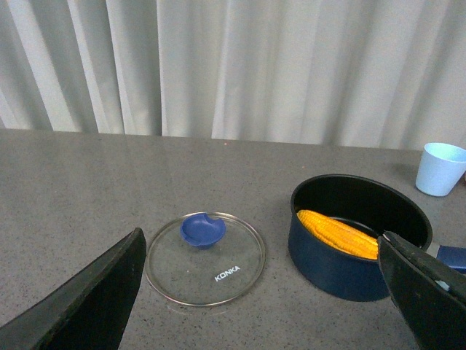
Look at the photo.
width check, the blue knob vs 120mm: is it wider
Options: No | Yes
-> No
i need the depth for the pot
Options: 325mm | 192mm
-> 325mm
